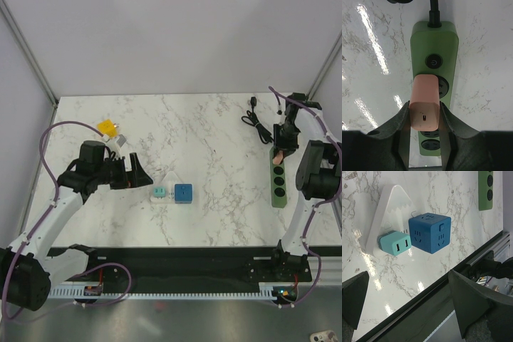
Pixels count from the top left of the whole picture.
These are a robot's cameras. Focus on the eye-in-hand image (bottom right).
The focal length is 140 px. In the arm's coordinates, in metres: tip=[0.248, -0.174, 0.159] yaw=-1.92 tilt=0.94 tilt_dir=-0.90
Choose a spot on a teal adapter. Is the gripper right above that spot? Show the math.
Teal adapter: at (395, 243)
Going straight down, the gripper lands at: (363, 259)
Gap right in the picture ≈ 0.025 m
Gap up in the picture ≈ 0.031 m
Picture right, in the arm's axes = (cos(yaw), sin(yaw)) = (cos(-1.92), sin(-1.92)) = (-0.342, -0.940)
Picture up, in the arm's axes = (-sin(yaw), cos(yaw)) = (0.940, -0.342)
Move = gap right × picture right + gap up × picture up = 0.025 × (-0.342, -0.940) + 0.031 × (0.940, -0.342) = (0.021, -0.034) m
Goal = tip + move = (0.248, -0.174) + (0.021, -0.034) = (0.269, -0.208) m
Length of the move = √(0.021² + (-0.034)²) = 0.040 m
Lined up (within 0.02 m)? 0.040 ≥ 0.02, so no
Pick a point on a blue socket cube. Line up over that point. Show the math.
Blue socket cube: at (430, 233)
Going straight down, the gripper lands at: (363, 259)
Gap right in the picture ≈ 0.089 m
Gap up in the picture ≈ 0.047 m
Picture right, in the arm's axes = (cos(yaw), sin(yaw)) = (cos(-1.92), sin(-1.92)) = (-0.342, -0.940)
Picture up, in the arm's axes = (-sin(yaw), cos(yaw)) = (0.940, -0.342)
Move = gap right × picture right + gap up × picture up = 0.089 × (-0.342, -0.940) + 0.047 × (0.940, -0.342) = (0.014, -0.100) m
Goal = tip + move = (0.248, -0.174) + (0.014, -0.100) = (0.262, -0.274) m
Length of the move = √(0.014² + (-0.100)²) = 0.101 m
Lined up to begin with (within 0.02 m)? 0.101 ≥ 0.02, so no
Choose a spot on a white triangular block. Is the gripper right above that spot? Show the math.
White triangular block: at (387, 213)
Going straight down, the gripper lands at: (363, 259)
Gap right in the picture ≈ 0.030 m
Gap up in the picture ≈ 0.082 m
Picture right, in the arm's axes = (cos(yaw), sin(yaw)) = (cos(-1.92), sin(-1.92)) = (-0.342, -0.940)
Picture up, in the arm's axes = (-sin(yaw), cos(yaw)) = (0.940, -0.342)
Move = gap right × picture right + gap up × picture up = 0.030 × (-0.342, -0.940) + 0.082 × (0.940, -0.342) = (0.067, -0.056) m
Goal = tip + move = (0.248, -0.174) + (0.067, -0.056) = (0.315, -0.230) m
Length of the move = √(0.067² + (-0.056)²) = 0.087 m
Lined up (within 0.02 m)? 0.087 ≥ 0.02, so no
